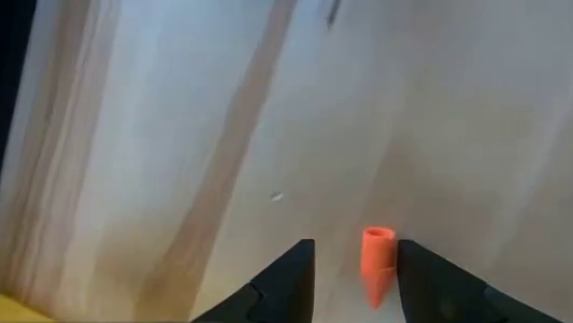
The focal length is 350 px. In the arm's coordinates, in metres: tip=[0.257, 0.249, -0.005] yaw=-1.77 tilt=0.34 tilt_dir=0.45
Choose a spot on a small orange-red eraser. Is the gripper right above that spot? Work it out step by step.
Small orange-red eraser: pixel (377, 260)
Going straight down, the gripper lands at: (364, 253)
Offset right in the image ~ 0.005 m
Offset up in the image ~ -0.002 m
Image right, in the arm's axes = (cos(yaw), sin(yaw)) = (cos(-1.77), sin(-1.77)) = (-0.198, -0.980)
Image up, in the arm's axes = (-sin(yaw), cos(yaw)) = (0.980, -0.198)
Move = offset right * image right + offset up * image up = 0.005 * (-0.198, -0.980) + (-0.002) * (0.980, -0.198) = (-0.003, -0.005) m
Target = tip + move = (0.257, 0.249) + (-0.003, -0.005) = (0.254, 0.244) m
Distance to move = sqrt((-0.003)**2 + (-0.005)**2) = 0.006 m
Lined up (within 0.02 m)? 0.006 < 0.02, so yes
